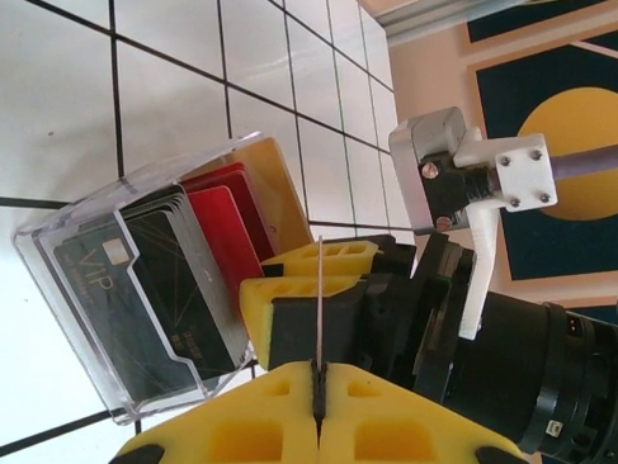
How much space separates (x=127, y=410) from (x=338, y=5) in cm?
49.9

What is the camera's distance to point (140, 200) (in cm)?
22.0

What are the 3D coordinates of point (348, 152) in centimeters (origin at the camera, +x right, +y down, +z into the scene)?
(4.3, -8.6, 54.2)

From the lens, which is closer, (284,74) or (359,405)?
(359,405)

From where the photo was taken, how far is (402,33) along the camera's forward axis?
2.487 ft

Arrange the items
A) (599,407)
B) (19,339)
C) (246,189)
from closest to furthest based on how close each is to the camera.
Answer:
(599,407)
(19,339)
(246,189)

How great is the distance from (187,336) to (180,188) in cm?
6.8

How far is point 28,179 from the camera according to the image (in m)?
0.22

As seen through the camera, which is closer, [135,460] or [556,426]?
[135,460]

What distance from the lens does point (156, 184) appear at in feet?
0.73

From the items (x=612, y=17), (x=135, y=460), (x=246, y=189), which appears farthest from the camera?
(x=612, y=17)

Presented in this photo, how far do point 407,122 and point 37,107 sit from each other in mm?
172

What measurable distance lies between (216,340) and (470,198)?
0.435ft

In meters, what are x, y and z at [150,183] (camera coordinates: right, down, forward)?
(-0.072, -0.022, 0.229)

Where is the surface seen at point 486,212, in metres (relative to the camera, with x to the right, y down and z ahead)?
(0.061, -0.007, 0.172)

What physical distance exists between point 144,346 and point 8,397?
2.18 inches

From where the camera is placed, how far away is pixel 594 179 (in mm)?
646

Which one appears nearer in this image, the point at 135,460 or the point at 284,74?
the point at 135,460

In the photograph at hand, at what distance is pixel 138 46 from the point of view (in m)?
0.29

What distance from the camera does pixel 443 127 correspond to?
0.17 meters

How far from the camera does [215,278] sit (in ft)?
0.78

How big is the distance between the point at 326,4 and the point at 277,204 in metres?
0.36

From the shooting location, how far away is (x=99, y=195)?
238 mm
